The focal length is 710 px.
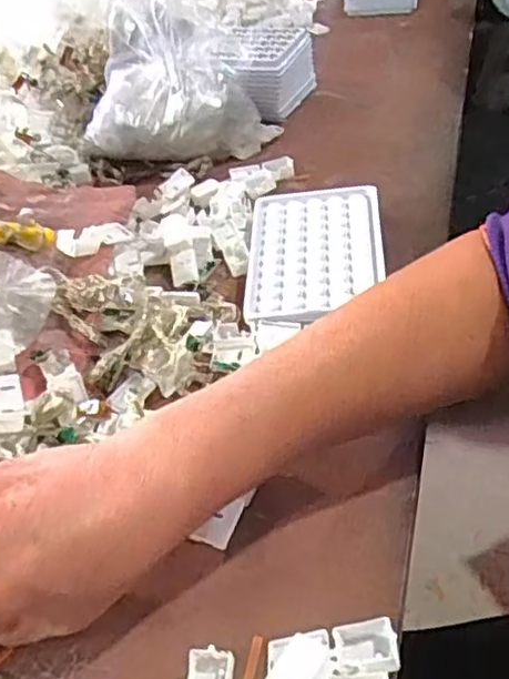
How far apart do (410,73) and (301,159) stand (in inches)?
9.13

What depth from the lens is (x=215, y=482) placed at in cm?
31.0

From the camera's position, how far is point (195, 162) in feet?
2.07

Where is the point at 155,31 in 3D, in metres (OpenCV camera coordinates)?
(-0.087, -0.271, 0.607)

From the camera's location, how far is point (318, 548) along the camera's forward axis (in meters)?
0.35

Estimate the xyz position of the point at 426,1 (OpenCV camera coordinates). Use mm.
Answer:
(235, -462, 916)

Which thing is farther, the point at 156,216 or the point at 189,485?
the point at 156,216

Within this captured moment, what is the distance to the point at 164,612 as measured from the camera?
0.34 metres

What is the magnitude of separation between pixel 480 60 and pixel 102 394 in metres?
0.79

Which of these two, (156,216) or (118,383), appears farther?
(156,216)

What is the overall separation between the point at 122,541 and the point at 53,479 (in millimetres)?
39

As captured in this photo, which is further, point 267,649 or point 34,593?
point 267,649

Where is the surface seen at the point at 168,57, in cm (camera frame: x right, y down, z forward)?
(-7.7, -25.0, 61.2)

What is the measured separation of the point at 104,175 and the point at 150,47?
12.4cm

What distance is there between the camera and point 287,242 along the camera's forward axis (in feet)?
1.69

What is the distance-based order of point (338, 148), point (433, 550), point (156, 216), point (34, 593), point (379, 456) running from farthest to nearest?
1. point (433, 550)
2. point (338, 148)
3. point (156, 216)
4. point (379, 456)
5. point (34, 593)

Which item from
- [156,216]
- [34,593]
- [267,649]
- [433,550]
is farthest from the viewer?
[433,550]

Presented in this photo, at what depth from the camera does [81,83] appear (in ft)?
2.33

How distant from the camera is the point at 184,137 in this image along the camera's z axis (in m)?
0.63

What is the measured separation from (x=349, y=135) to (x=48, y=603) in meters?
0.51

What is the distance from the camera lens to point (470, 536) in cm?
113.8

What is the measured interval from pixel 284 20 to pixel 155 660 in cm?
81.4

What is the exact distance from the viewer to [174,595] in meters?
0.35
